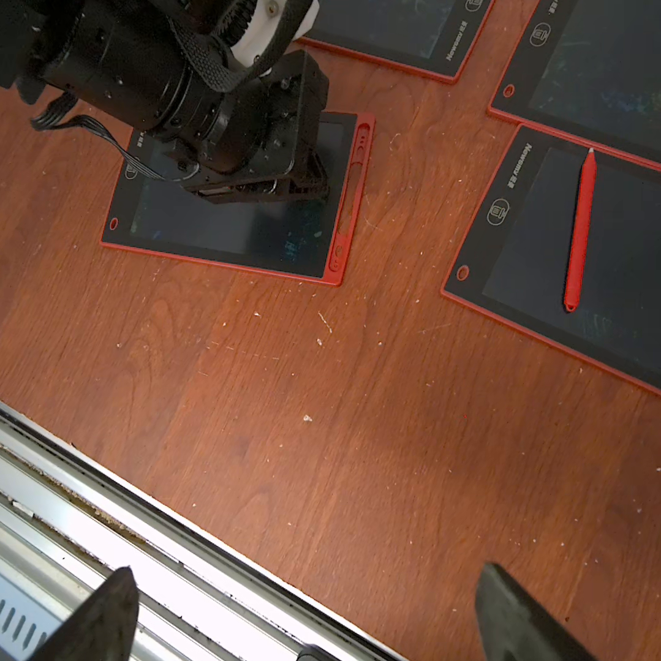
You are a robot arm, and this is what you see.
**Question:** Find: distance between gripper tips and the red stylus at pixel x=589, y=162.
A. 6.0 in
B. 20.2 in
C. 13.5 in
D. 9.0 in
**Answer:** C

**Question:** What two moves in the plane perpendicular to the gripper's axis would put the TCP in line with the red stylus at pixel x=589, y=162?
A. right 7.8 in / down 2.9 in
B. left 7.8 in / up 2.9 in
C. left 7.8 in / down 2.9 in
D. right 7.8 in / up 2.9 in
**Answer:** D

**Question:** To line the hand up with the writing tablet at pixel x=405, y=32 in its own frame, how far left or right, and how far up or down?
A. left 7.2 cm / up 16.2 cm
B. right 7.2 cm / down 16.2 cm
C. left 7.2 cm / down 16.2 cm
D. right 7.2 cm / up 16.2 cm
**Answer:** D

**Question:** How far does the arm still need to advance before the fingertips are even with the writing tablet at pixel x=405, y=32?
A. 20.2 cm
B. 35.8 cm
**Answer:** B

